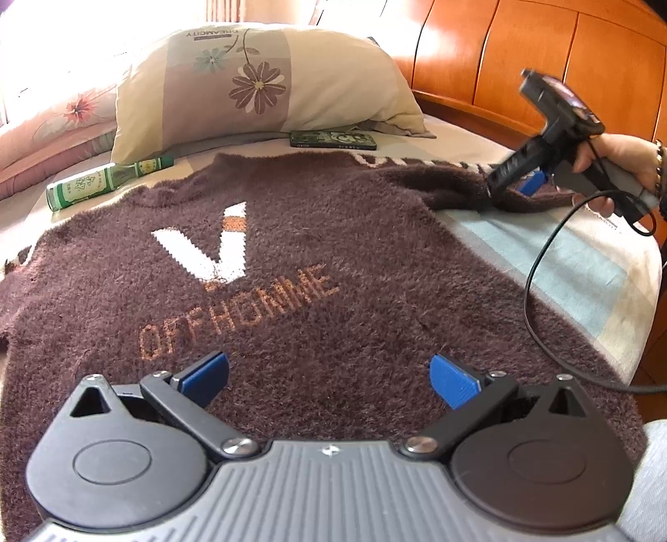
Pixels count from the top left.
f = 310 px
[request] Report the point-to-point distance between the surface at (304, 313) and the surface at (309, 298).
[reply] 1.5 cm
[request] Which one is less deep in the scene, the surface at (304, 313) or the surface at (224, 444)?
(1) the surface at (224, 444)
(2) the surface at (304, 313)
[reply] 1
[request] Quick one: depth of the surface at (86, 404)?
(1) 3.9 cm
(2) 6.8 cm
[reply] 2
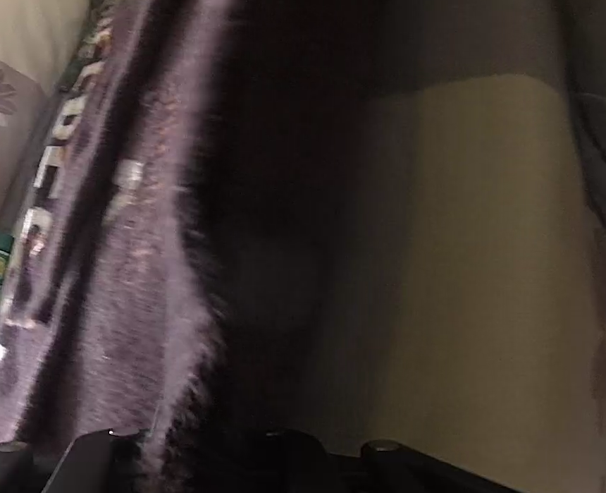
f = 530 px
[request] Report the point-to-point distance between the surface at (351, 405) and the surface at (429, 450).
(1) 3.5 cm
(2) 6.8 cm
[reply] 1
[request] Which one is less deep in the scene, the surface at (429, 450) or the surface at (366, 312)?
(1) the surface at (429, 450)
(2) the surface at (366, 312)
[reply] 1
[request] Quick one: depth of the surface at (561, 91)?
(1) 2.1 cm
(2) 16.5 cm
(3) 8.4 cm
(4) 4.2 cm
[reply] 2
